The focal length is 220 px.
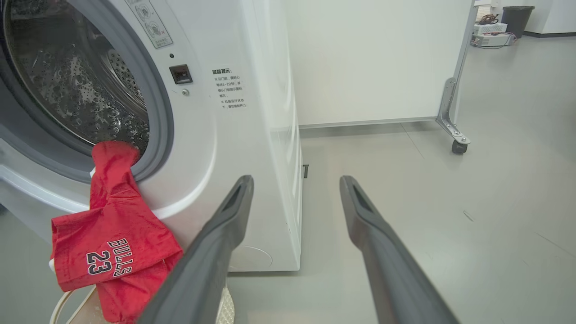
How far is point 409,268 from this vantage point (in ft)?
0.207

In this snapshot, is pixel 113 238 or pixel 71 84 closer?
pixel 113 238

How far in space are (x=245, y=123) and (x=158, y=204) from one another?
240mm

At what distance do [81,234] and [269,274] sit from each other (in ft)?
1.192

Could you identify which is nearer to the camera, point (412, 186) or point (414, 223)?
point (414, 223)

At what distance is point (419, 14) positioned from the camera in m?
0.670

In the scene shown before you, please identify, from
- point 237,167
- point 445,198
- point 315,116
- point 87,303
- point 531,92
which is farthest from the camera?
point 531,92

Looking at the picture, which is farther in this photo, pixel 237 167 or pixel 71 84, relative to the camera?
pixel 71 84

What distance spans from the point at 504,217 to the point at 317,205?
0.494 meters

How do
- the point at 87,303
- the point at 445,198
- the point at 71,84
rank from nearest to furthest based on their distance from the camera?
the point at 87,303, the point at 71,84, the point at 445,198

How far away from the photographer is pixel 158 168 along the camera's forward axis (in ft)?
1.120

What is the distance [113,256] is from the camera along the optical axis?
33.5cm

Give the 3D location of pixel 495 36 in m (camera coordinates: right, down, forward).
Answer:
(1.961, -1.353, 1.949)

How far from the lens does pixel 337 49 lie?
0.754 metres

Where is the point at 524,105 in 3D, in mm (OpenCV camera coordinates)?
(1148, -359, 1005)

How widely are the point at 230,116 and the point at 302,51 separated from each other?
0.639m

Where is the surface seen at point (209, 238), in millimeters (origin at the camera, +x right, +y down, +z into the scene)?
(-26, 20, 73)

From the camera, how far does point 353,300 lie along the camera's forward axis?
0.451m

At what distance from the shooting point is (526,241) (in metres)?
0.491

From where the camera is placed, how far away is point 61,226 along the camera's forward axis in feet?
0.999

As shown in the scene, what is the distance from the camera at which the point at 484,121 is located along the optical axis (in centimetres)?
93.5

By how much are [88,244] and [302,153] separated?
2.386 feet

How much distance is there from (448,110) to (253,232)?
89.1cm
